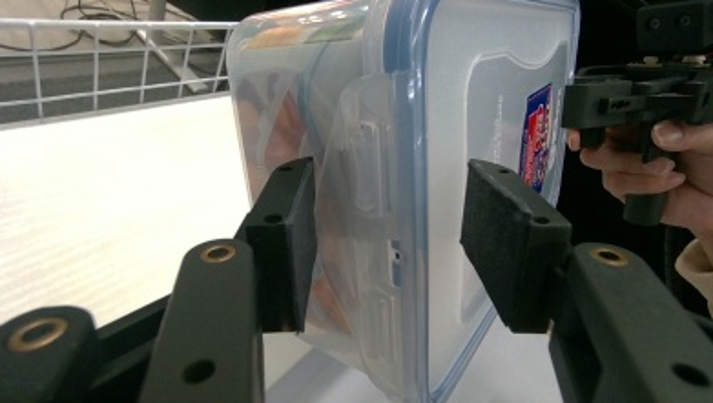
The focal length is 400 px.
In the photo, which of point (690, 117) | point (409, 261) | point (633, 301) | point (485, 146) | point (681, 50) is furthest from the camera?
point (681, 50)

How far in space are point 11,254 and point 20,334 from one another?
0.373 meters

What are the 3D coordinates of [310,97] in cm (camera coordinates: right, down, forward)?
(-1.5, -3.5, 13.2)

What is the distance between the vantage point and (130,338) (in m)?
0.072

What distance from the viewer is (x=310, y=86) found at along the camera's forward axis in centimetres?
13.1

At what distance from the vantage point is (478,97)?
0.165m

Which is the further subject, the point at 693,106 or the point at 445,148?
the point at 693,106

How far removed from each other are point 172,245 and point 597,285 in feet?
1.324

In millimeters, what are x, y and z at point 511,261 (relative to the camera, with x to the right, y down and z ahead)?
(35, 14, 90)

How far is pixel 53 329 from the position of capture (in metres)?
0.062

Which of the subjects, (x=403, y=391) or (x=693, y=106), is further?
(x=693, y=106)

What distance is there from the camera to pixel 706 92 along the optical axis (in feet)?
0.701

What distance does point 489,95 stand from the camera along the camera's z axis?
0.173 m

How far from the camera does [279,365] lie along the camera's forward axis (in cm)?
36.2

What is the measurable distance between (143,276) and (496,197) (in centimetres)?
36.0

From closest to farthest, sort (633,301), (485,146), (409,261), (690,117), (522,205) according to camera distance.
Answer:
(633,301) → (522,205) → (409,261) → (485,146) → (690,117)

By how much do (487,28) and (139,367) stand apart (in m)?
0.163

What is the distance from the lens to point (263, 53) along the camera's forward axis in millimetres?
148

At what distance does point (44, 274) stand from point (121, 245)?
0.061 meters

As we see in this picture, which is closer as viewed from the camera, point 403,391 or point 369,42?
point 369,42

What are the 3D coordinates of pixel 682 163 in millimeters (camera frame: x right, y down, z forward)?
(221, -26, 260)

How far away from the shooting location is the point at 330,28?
0.122 metres
